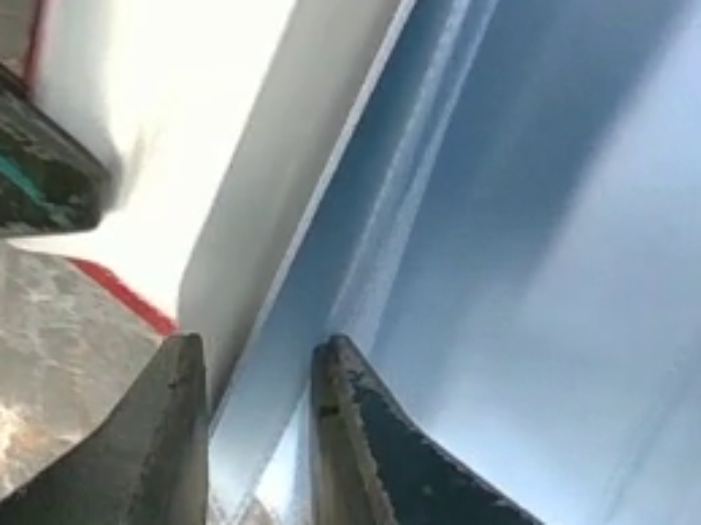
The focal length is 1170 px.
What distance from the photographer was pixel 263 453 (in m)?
0.189

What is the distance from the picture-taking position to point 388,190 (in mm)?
171

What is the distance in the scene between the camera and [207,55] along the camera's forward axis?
18.9cm

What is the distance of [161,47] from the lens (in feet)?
0.640

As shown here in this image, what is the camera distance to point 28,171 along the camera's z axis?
0.194m

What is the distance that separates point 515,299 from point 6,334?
0.408 feet

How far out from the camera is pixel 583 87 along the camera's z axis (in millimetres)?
156

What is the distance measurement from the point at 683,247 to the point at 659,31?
0.027m

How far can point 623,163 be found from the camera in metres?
0.154

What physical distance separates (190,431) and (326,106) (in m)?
0.069

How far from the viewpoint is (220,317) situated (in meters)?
0.186

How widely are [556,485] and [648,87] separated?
5.6 centimetres

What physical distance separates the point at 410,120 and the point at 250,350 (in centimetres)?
4.3

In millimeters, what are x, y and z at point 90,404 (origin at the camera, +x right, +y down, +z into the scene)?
(-52, 28, 230)

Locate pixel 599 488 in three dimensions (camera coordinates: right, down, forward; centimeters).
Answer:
(3.3, 3.0, 16.2)

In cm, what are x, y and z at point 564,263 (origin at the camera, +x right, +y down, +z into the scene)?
(2.8, 0.0, 16.0)

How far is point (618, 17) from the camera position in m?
0.152

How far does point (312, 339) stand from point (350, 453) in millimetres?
76
